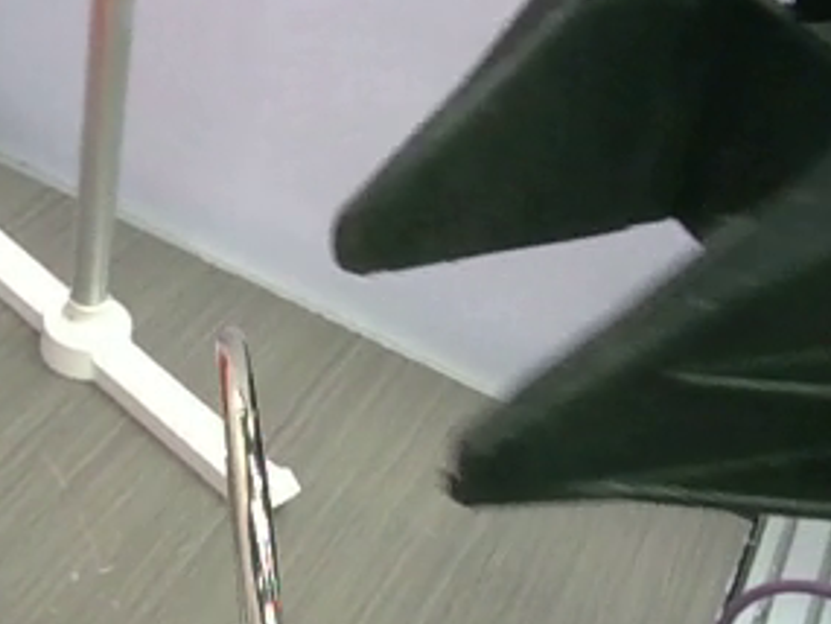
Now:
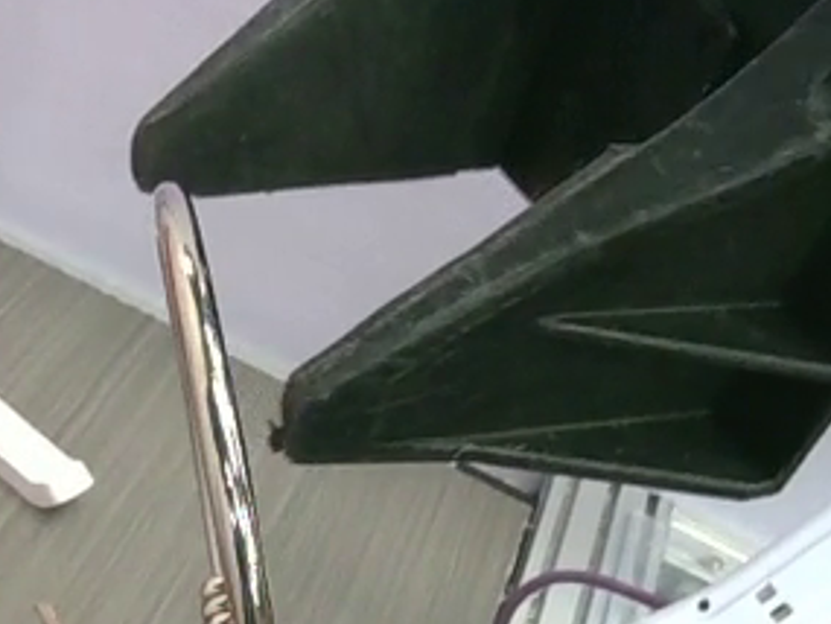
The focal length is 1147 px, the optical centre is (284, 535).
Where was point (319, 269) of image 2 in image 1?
[527, 283]
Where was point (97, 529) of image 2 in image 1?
[304, 534]
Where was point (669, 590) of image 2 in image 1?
out of view
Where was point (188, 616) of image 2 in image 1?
[392, 623]
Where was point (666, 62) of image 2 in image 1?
moved
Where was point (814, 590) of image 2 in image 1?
out of view
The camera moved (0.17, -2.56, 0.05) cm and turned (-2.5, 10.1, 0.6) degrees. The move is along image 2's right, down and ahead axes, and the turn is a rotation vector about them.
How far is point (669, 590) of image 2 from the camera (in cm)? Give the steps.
Same point in image 1: out of view, so can't triangulate
Depth ~ 77.8 cm
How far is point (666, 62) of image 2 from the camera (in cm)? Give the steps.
Same point in image 1: it moved, so can't triangulate
Depth ~ 18.4 cm
